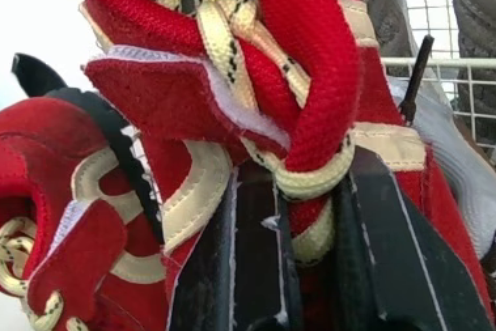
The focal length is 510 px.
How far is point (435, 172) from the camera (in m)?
0.108
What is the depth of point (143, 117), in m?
0.094
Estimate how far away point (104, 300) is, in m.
0.192
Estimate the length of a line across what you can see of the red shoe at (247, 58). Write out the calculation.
Physical size ≈ 4.8 cm
Opposite edges: (118, 107), (367, 14)
Size in pixels = √((367 − 118)² + (107 − 14)²) = 266 px
